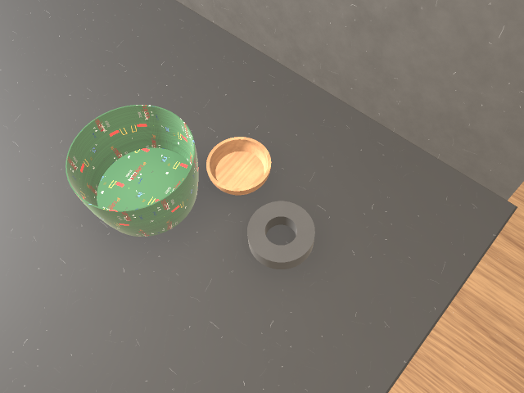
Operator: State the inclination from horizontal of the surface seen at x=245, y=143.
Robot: 77°.
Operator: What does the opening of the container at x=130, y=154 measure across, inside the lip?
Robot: 12.2 cm.
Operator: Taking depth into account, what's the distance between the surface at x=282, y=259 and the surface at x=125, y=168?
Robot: 20.8 cm.
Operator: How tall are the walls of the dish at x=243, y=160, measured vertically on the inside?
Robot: 1.7 cm.
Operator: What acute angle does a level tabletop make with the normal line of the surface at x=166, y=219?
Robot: 7°.
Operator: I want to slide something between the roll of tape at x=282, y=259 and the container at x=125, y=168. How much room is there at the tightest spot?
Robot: 6.3 cm.
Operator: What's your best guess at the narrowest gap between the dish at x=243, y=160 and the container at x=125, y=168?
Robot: 1.0 cm.
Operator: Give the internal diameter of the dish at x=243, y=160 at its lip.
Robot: 6.3 cm.
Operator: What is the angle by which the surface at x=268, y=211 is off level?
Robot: 0°.
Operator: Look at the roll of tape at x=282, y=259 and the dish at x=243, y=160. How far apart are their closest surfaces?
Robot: 2.3 cm.
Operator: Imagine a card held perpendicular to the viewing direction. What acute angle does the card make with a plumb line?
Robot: 60°.
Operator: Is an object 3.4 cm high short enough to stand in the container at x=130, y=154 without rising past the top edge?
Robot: Yes.
